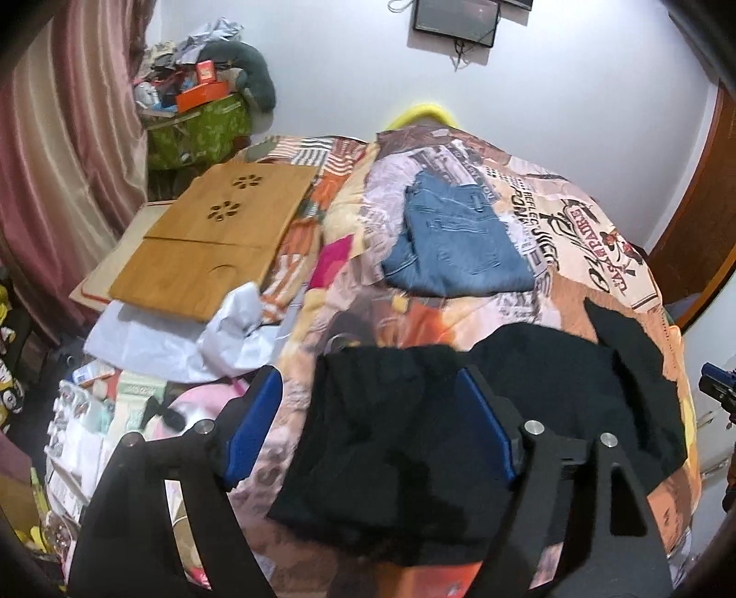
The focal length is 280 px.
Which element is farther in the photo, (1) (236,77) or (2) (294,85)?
(2) (294,85)

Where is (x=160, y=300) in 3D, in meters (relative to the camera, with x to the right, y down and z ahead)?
(-0.348, 0.007, 0.375)

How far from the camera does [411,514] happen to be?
16.5 cm

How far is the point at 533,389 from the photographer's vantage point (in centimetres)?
23.9

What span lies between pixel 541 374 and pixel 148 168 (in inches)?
69.55

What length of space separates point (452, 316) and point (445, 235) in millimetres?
172

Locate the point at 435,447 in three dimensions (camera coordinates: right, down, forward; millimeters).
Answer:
(56, 129, 212)

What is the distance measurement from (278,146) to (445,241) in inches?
27.94

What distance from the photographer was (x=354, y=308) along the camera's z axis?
0.342m

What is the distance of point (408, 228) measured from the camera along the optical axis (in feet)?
1.588

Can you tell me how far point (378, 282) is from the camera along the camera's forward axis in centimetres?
38.3

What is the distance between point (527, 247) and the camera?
1.534ft

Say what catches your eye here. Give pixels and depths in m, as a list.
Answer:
- wooden board (216, 244): 0.465 m

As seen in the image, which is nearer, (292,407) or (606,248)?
(292,407)

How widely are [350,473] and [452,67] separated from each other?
1593 millimetres

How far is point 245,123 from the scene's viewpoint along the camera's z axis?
122.6 centimetres

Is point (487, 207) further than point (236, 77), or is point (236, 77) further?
point (236, 77)

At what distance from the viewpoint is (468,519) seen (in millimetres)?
159
